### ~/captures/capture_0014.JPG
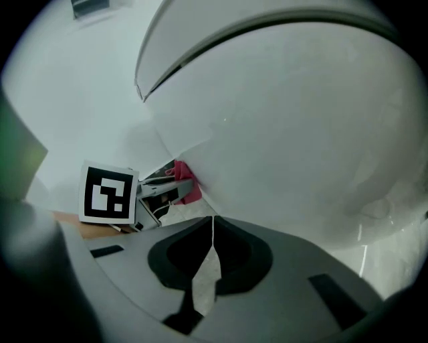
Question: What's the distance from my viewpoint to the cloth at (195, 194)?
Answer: 23.7cm

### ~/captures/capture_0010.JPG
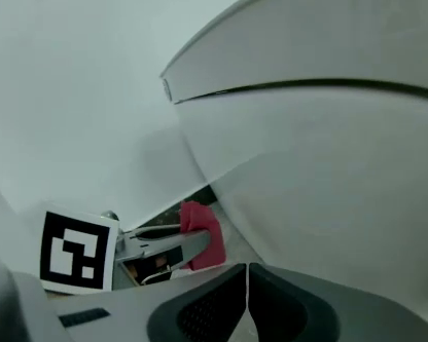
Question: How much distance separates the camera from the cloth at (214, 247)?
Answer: 22.2cm

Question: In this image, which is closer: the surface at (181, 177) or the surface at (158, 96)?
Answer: the surface at (158, 96)

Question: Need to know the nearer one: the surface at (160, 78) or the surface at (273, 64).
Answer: the surface at (273, 64)

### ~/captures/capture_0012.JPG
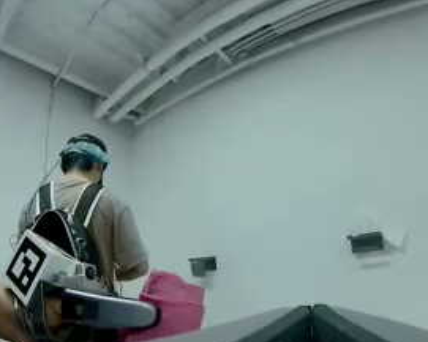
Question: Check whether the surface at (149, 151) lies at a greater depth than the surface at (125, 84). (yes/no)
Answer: yes

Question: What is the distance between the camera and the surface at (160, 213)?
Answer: 220.9cm

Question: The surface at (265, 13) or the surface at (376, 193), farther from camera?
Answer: the surface at (265, 13)

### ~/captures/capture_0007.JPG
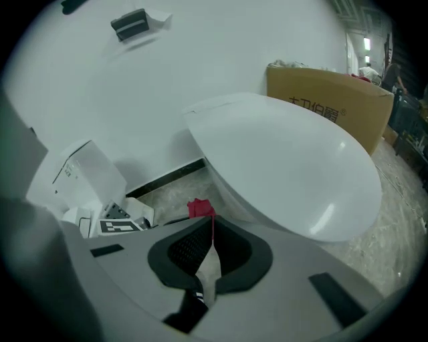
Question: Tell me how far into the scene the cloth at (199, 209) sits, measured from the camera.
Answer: 20.3cm

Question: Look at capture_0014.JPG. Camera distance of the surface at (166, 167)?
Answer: 57.8cm

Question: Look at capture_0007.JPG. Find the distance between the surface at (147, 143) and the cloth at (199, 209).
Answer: 60.9cm

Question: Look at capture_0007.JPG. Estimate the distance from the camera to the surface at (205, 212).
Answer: 20.5cm

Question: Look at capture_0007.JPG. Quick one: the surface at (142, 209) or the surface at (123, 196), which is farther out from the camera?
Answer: the surface at (142, 209)

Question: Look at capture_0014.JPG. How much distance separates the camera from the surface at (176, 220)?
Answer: 42.0cm

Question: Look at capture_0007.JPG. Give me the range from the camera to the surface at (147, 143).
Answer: 58.1cm

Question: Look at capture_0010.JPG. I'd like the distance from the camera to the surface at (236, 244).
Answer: 48.2cm

